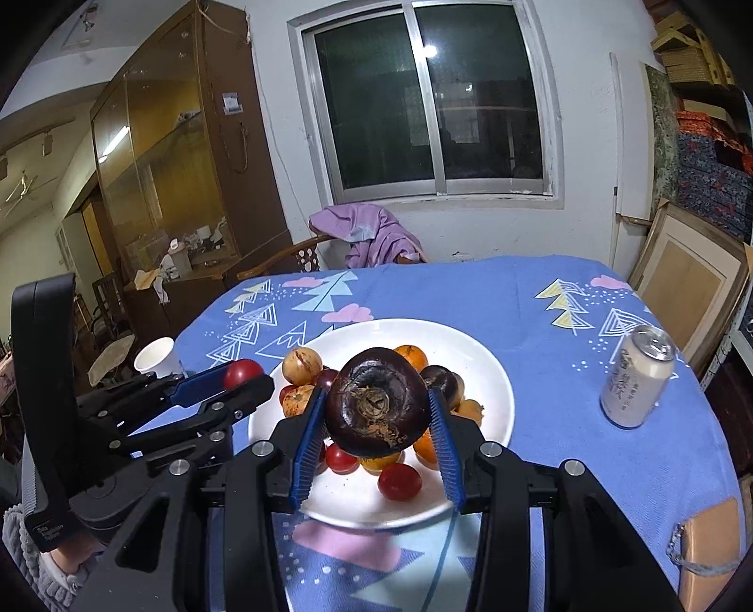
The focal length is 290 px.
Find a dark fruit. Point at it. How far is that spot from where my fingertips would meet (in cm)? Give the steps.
Where the fingertips would meet: pixel (380, 401), depth ≈ 12.9 cm
Dark fruit: pixel (377, 400), depth ≈ 11.0 cm
Ahead = object depth - fingertip depth = 11.0 - 12.9 = -1.9 cm
Right of the fingertips ≈ -0.1 cm
Down from the fingertips ≈ -0.6 cm
Distance = sqrt(ahead^2 + right^2 + down^2) = sqrt((-1.9)^2 + (-0.1)^2 + (-0.6)^2) = 2.0 cm
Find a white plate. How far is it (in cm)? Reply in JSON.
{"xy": [351, 502], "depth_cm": 20.1}
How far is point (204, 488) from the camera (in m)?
0.061
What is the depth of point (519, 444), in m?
0.228
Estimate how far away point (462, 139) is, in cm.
112.4
